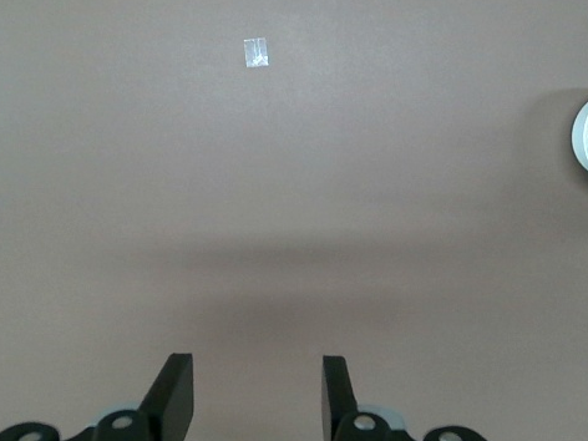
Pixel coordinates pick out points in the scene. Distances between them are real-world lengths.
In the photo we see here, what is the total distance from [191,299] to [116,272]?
0.094 m

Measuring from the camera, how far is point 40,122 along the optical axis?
21.24 inches

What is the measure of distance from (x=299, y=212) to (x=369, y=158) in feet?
0.325

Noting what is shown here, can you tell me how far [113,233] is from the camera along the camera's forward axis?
56.1cm

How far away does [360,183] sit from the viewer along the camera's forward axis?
1.792 ft

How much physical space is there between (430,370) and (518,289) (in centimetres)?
14.0

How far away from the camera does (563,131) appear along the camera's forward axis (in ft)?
1.745

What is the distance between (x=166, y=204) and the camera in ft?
1.817

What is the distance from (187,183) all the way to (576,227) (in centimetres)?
44.5

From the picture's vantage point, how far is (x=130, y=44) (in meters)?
0.523

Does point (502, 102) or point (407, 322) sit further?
point (407, 322)

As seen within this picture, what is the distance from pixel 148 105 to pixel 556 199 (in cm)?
47.1

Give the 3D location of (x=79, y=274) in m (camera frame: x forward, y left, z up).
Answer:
(0.571, 0.255, -0.064)

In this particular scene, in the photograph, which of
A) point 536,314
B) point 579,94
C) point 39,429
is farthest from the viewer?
point 536,314

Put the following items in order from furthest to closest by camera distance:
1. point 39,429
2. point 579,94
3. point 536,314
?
point 536,314
point 579,94
point 39,429

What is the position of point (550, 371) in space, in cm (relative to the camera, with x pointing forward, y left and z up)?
(58.1, -30.3, -17.9)

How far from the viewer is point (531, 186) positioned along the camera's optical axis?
0.543 meters

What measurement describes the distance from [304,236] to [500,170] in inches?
9.13

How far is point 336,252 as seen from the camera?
0.561 meters

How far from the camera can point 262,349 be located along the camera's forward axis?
0.583 m

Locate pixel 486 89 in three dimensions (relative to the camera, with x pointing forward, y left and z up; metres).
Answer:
(0.525, -0.211, 0.145)

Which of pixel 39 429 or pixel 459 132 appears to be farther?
pixel 459 132
